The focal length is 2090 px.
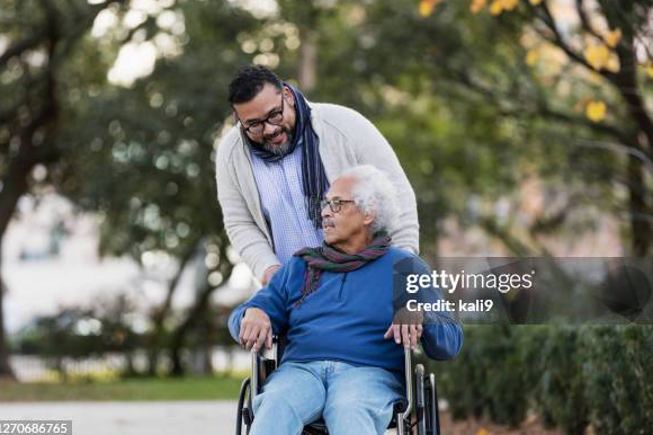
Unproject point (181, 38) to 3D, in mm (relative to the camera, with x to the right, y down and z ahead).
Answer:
(-1931, -2382, 27850)

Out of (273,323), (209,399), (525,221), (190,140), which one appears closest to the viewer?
(273,323)

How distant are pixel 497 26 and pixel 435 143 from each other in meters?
6.82

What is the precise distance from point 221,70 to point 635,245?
7.64 metres

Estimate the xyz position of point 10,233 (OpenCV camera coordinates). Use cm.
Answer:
(-1114, 58, 7359)

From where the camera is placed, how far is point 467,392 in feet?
45.8

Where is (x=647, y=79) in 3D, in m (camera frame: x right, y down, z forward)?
(2.86, -1.23, 18.55)

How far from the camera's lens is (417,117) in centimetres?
3436

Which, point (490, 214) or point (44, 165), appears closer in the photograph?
point (44, 165)

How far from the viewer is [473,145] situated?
32.9 metres

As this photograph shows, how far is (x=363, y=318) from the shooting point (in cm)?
658

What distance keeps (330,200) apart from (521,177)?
93.5ft

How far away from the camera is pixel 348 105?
93.0ft

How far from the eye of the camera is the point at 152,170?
1025 inches

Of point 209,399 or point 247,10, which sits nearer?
point 209,399

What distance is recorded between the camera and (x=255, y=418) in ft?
20.7

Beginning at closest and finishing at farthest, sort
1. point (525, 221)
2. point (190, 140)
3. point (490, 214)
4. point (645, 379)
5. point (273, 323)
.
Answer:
1. point (273, 323)
2. point (645, 379)
3. point (190, 140)
4. point (490, 214)
5. point (525, 221)

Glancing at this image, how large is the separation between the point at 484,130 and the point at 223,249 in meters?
4.71

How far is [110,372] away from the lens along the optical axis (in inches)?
1285

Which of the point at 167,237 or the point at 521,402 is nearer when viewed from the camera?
the point at 521,402

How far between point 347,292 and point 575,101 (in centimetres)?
2315

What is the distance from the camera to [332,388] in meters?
6.46

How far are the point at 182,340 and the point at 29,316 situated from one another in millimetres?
28041
